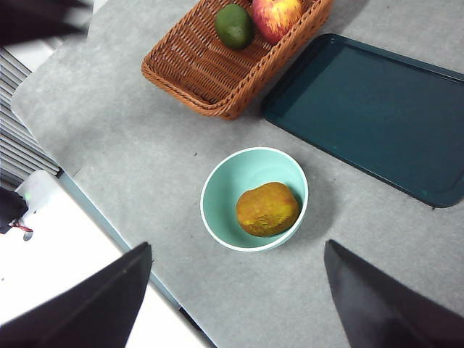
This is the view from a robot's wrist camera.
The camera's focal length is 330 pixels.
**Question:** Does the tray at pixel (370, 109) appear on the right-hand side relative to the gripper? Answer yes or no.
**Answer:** yes

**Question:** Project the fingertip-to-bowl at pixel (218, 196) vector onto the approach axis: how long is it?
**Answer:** about 24.8cm

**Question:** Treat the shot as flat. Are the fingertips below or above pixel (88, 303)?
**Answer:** above

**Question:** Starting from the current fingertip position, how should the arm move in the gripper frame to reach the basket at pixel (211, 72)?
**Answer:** left by 4.2cm, up by 3.3cm, forward by 43.7cm

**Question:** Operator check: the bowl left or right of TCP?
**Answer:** left

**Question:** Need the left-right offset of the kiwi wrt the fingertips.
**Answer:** right by 3.2cm

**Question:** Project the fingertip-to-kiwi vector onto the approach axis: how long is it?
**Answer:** about 20.7cm

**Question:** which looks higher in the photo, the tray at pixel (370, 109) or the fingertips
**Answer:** the tray at pixel (370, 109)

